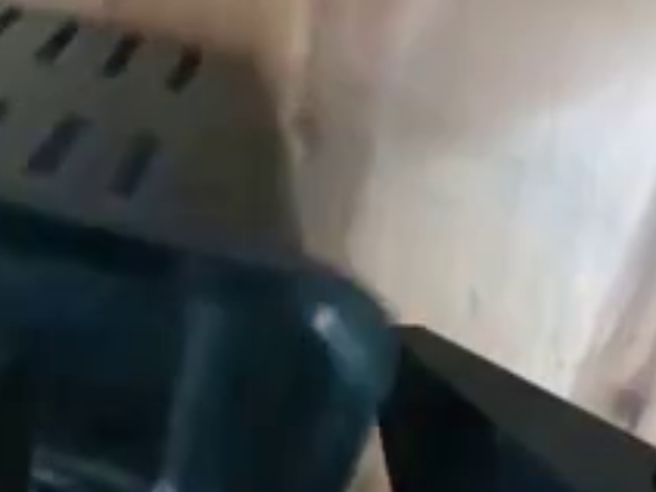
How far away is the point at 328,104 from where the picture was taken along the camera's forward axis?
13.4 cm

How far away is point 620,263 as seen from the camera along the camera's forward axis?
14.7 cm

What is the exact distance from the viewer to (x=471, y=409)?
8.6 centimetres

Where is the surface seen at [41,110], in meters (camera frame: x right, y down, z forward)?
(-0.030, -0.014, 0.104)

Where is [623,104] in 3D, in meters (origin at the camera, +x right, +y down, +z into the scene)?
(0.036, -0.018, 0.132)

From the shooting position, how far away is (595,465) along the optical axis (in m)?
0.08

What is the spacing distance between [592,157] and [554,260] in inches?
0.67

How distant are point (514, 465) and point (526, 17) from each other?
0.211ft

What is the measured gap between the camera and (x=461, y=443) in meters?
0.09

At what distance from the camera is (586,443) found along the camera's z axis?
0.08 m

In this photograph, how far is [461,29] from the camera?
12.7cm

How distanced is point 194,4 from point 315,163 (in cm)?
2.8

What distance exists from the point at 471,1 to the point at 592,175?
0.03m

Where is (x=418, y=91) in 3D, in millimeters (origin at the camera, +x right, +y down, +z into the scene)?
(11, -20, 133)

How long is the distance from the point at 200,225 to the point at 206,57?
1.72 inches

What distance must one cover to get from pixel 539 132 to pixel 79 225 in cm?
7.0

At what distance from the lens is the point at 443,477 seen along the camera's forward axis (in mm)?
91

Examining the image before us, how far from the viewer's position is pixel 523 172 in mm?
140
